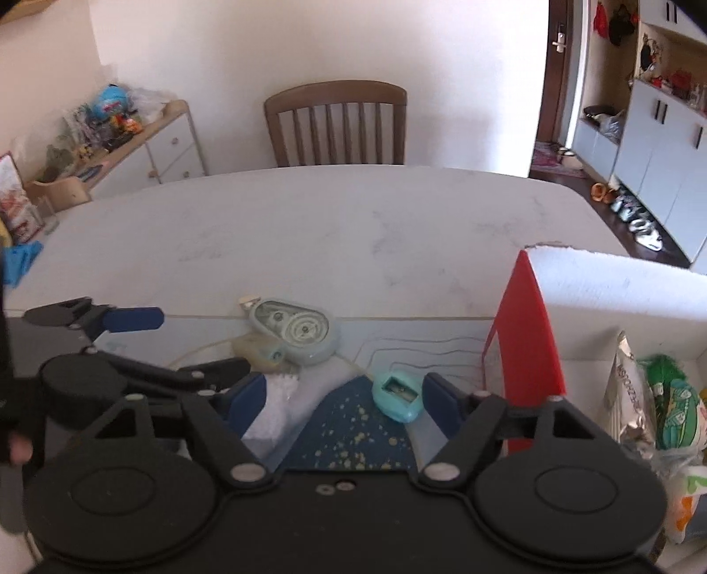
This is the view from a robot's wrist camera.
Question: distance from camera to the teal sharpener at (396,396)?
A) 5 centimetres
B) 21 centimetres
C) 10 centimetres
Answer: B

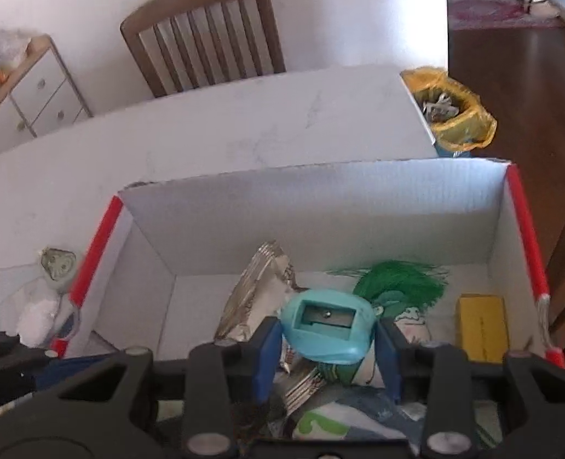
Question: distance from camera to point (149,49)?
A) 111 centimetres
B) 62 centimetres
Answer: A

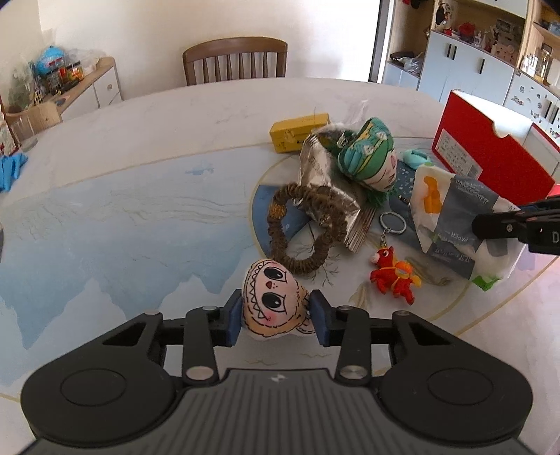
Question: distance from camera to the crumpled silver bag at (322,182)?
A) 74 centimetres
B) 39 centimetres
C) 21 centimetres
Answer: C

